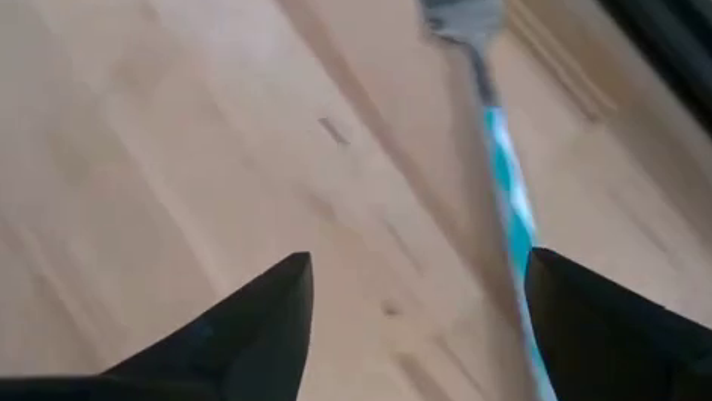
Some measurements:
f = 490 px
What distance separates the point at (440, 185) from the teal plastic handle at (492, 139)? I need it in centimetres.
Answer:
That's roughly 2.5 centimeters.
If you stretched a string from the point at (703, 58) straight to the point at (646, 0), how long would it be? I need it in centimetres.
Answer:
I get 2.7 centimeters.
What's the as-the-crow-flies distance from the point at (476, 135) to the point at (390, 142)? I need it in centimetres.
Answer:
It's about 3.3 centimeters.
